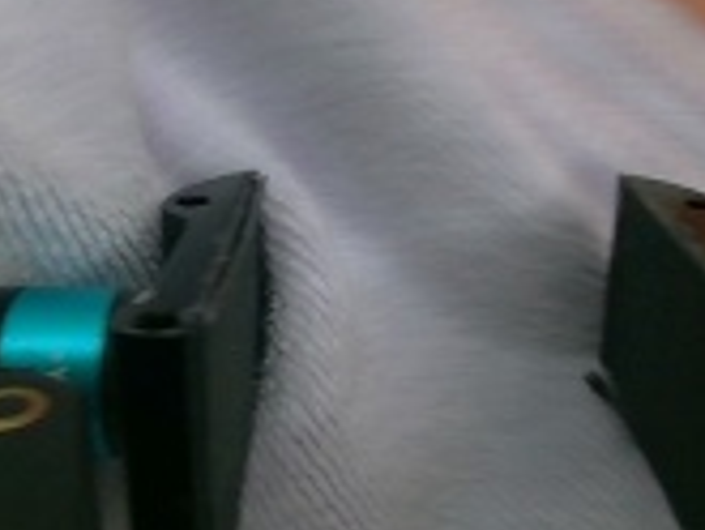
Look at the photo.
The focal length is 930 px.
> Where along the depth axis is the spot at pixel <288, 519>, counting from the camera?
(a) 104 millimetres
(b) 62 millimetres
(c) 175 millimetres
a
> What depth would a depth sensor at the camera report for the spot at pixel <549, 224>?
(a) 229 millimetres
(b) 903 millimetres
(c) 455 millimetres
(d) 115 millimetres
d
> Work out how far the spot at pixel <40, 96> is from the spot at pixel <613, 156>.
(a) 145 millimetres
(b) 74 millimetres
b
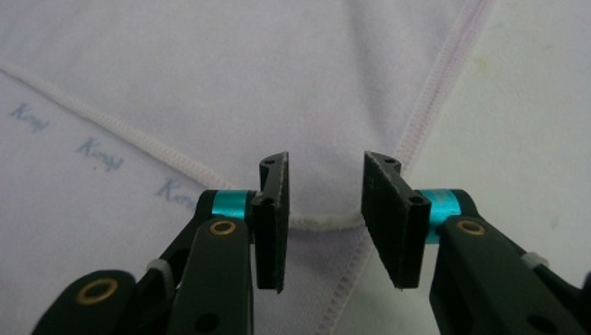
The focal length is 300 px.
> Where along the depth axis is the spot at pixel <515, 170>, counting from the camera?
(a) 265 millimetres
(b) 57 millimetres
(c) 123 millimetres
c
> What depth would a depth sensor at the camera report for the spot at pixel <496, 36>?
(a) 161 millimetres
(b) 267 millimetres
a
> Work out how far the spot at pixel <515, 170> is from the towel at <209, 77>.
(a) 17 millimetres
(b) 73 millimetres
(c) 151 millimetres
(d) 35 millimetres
c
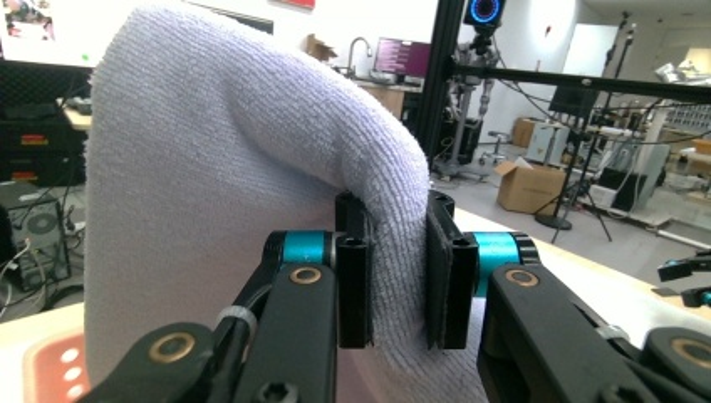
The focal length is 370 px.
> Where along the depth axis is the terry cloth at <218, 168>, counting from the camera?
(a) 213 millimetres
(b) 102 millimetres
b
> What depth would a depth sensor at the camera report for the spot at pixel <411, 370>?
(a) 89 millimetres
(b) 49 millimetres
a
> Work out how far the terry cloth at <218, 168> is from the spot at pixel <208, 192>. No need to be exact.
8 millimetres
